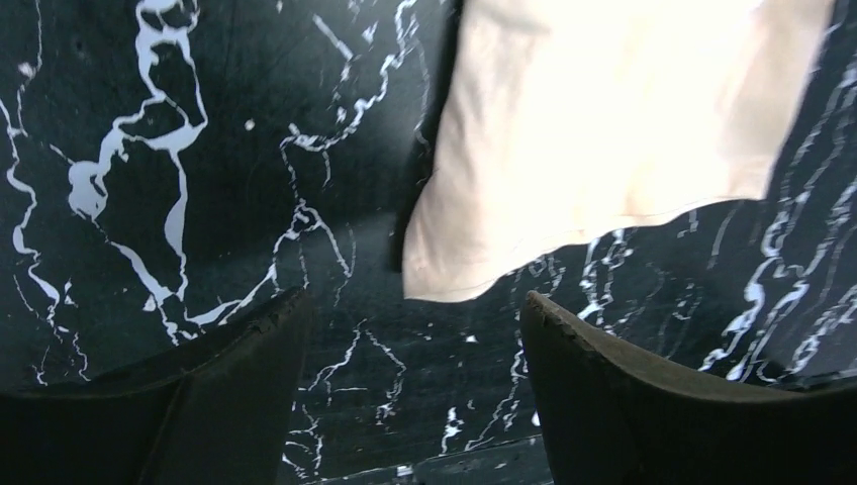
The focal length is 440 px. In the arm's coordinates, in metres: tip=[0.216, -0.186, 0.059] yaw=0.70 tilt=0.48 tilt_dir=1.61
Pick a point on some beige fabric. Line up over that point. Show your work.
Beige fabric: pixel (620, 110)
Going straight down, the gripper lands at: (382, 237)
Gap right in the image ≈ 0.099 m
Gap up in the image ≈ 0.050 m
Image right, in the arm's axes = (cos(yaw), sin(yaw)) = (cos(0.70), sin(0.70)) = (0.765, 0.644)
Image up, in the arm's axes = (-sin(yaw), cos(yaw)) = (-0.644, 0.765)
Move = gap right × image right + gap up × image up = 0.099 × (0.765, 0.644) + 0.050 × (-0.644, 0.765) = (0.044, 0.102) m
New position = tip + move = (0.216, -0.186) + (0.044, 0.102) = (0.260, -0.084) m
Length of the move = √(0.044² + 0.102²) = 0.111 m
Lined up before the move (within 0.02 m)? 0.111 ≥ 0.02, so no
